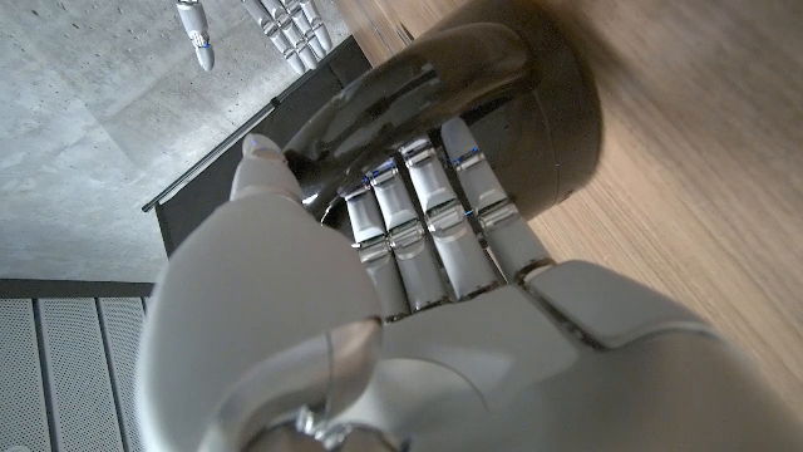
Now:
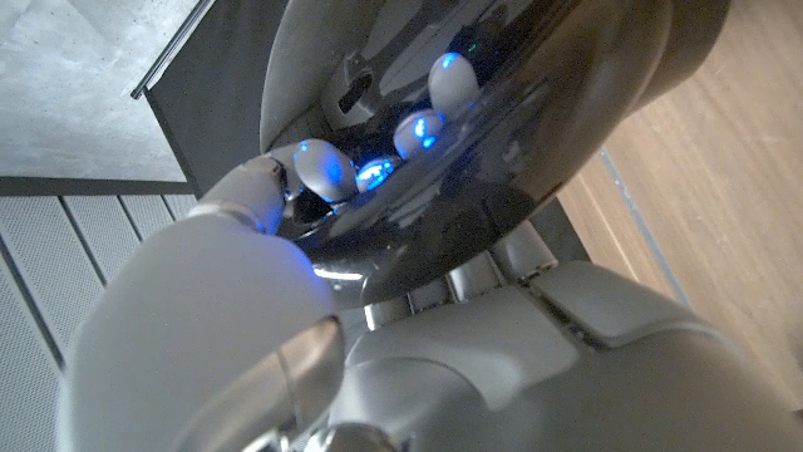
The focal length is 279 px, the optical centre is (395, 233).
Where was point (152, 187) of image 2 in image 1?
[134, 288]
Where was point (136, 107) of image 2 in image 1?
[143, 217]
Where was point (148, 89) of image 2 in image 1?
[160, 204]
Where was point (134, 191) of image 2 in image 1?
[115, 293]
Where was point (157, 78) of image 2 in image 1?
[171, 195]
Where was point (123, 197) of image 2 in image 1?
[100, 299]
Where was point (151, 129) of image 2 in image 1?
[151, 236]
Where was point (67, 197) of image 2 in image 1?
[42, 299]
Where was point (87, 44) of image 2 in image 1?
[116, 168]
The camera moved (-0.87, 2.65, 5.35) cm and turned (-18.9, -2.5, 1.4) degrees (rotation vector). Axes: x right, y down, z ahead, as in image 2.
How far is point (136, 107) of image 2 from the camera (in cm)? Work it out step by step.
Same point in image 1: (143, 217)
Lens distortion: small, but non-square pixels can throw off triangulation
Estimated depth ≈ 106.1 cm
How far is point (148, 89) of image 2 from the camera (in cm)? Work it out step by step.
Same point in image 1: (160, 204)
Lens distortion: small, but non-square pixels can throw off triangulation
Estimated depth ≈ 90.3 cm
